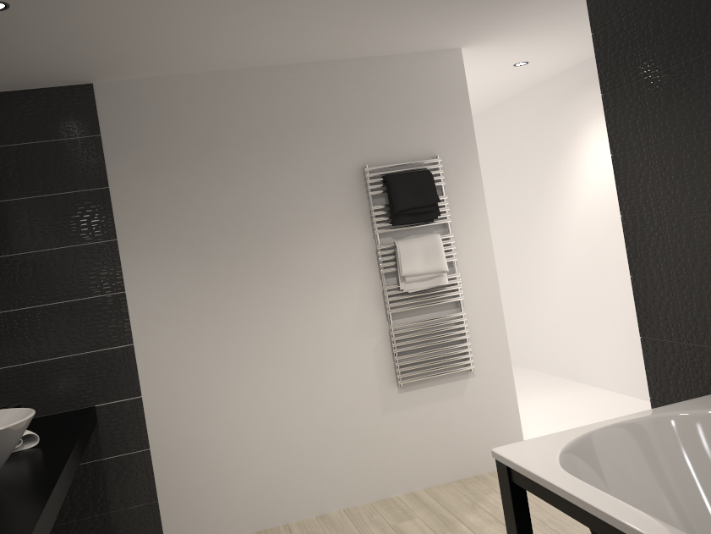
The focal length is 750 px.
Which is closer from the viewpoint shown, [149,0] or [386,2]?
[149,0]

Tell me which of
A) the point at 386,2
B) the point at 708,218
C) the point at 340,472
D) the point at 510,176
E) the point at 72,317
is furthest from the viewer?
the point at 510,176

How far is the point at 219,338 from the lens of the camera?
162 inches

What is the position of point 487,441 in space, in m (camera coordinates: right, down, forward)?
(0.78, 1.03, 4.50)

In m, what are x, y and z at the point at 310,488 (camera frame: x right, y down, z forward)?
(-0.25, 1.23, 4.23)

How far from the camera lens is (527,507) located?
2636 mm

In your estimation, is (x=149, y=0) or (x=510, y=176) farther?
(x=510, y=176)

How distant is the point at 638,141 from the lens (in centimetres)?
319

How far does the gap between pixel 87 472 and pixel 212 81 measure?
7.13ft

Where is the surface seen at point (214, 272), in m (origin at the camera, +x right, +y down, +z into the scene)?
(-0.77, 0.03, 4.10)

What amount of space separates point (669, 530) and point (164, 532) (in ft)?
9.59

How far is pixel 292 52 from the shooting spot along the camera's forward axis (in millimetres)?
3976

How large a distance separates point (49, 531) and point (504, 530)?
2.18 metres

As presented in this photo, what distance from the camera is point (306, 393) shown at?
4.23 meters

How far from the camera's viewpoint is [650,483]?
106 inches

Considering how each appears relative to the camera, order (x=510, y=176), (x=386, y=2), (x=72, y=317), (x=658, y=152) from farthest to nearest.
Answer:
(x=510, y=176) > (x=72, y=317) > (x=386, y=2) > (x=658, y=152)

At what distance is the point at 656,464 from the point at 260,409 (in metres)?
2.16

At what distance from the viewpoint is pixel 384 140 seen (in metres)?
4.34

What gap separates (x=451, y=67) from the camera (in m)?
4.45

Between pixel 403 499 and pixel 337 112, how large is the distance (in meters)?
2.23

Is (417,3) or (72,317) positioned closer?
(417,3)

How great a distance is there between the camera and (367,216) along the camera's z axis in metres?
4.32

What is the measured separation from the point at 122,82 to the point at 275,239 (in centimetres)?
117
